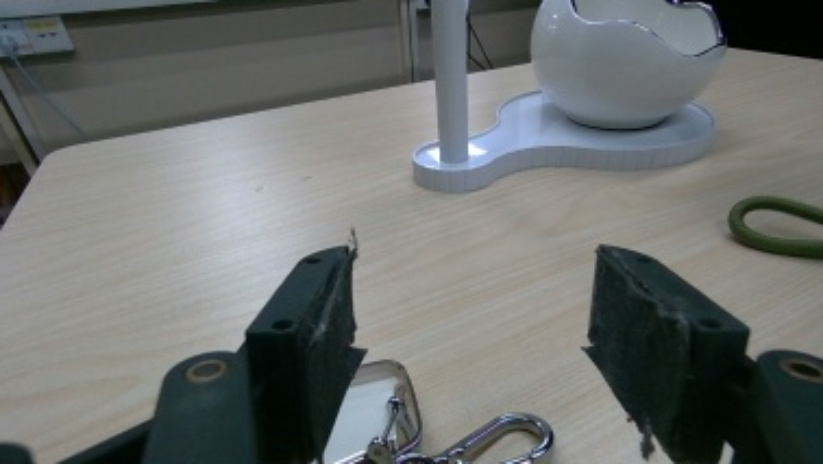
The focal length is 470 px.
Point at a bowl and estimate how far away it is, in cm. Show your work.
Location: (630, 46)
Opposite edges: (532, 56), (723, 56)
Size in pixels = 723 − 532 = 191 px
Actual size ≈ 12.6 cm
Depth = focal length × actual size / size in pixels = 470 × 12.6 / 191 = 31.0 cm
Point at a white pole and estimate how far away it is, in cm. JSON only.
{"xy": [449, 120], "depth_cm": 30.2}
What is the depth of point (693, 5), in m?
0.352
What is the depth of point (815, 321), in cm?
19.5
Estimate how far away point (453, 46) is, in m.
0.278
